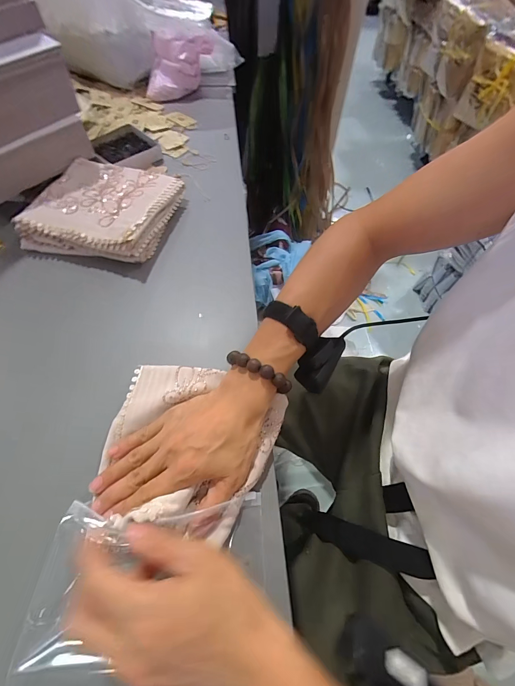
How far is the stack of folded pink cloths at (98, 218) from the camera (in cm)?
48.6
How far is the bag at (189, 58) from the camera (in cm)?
70.2
